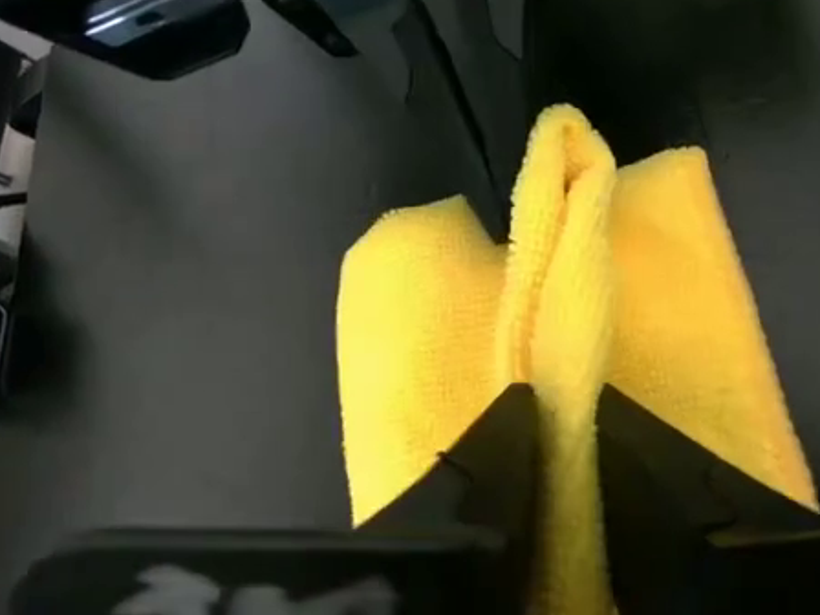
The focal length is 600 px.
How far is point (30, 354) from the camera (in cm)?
25.2
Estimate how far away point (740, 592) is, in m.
0.050
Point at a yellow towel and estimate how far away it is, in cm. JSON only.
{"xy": [612, 302], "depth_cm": 10.2}
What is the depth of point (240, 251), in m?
0.213
